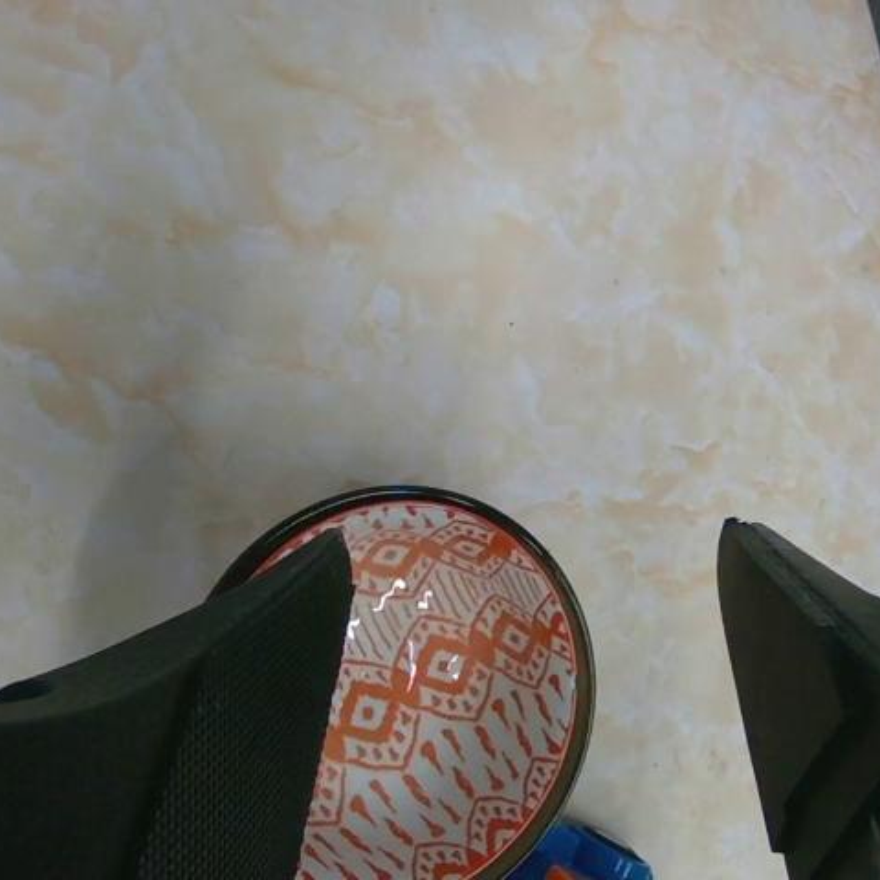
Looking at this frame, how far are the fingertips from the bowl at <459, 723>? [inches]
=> 6.1 in
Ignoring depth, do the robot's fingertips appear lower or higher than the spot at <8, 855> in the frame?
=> higher
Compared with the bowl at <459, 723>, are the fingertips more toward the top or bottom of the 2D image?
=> top
